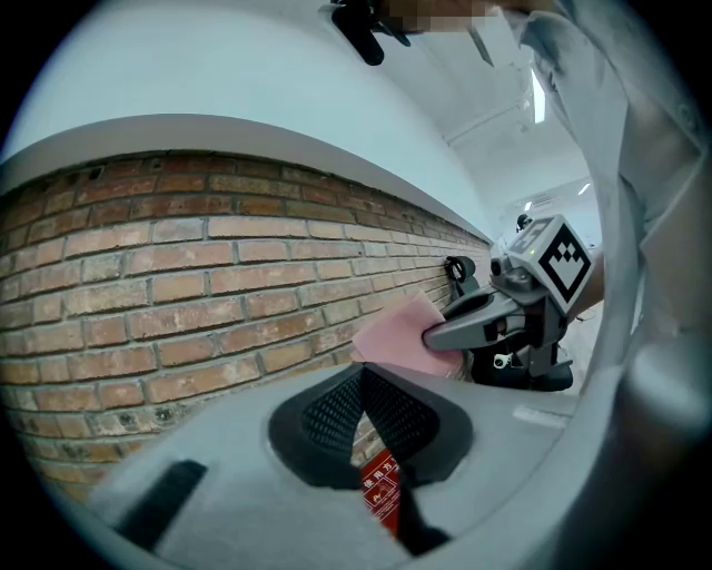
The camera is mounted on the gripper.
| sensor-to-spot at pixel (483, 218) distance | 2.058m |
| closest to lens, the spot at pixel (428, 277) or the spot at pixel (320, 288) | The spot at pixel (320, 288) |
| the spot at pixel (446, 172) observed depth | 1.082m |
